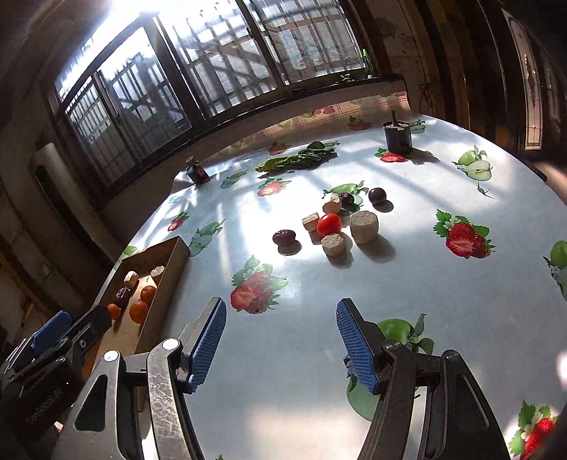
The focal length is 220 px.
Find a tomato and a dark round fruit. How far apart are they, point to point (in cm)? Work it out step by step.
Tomato: pixel (329, 224), depth ≈ 25.8 cm
Dark round fruit: pixel (284, 237), depth ≈ 28.2 cm
Offset across the image ≈ 5.6 cm
Depth offset = 28.2 - 25.8 = 2.4 cm
Straight-line distance = √(offset across the image² + depth offset²) = √(5.6² + 2.4²) = 6.1 cm
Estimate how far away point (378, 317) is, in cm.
17.4
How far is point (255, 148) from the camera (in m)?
0.680
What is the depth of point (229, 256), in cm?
32.2
